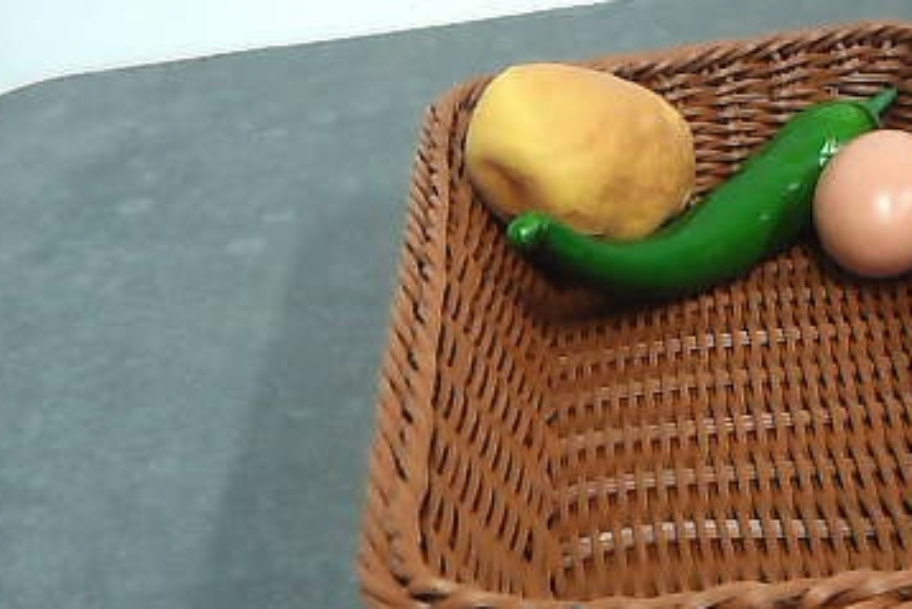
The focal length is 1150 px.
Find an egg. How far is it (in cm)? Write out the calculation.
Pixel: (882, 202)
Opposite edges: (882, 128), (882, 279)
Size in pixels = 279 − 128 = 151 px
Physical size ≈ 5.0 cm
Depth = focal length × physical size ÷ size in pixels = 1150 × 5.0 ÷ 151 = 38.1 cm
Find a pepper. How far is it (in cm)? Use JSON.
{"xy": [724, 220], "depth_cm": 37.7}
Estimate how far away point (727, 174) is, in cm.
43.2
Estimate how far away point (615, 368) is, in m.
0.36
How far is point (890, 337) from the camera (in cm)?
35.4
